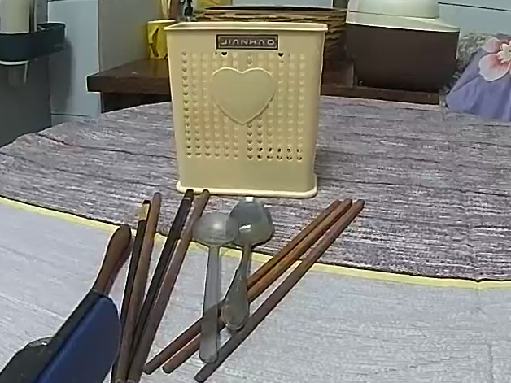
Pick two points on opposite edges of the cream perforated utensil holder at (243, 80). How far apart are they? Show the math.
Real size ≈ 12.9 cm
Edge pixels: (172, 104), (317, 110)
Apparent size = √((317 - 172)² + (110 - 104)²) = 145 px
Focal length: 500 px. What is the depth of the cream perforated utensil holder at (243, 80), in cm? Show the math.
Depth = focal length × real size / apparent size = 500 × 12.9 / 145 = 44.5 cm
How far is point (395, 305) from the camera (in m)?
0.303
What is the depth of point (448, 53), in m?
0.961
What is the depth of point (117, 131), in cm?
63.7
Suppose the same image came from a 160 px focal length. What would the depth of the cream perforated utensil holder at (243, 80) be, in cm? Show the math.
Depth = focal length × real size / apparent size = 160 × 12.9 / 145 = 14.2 cm
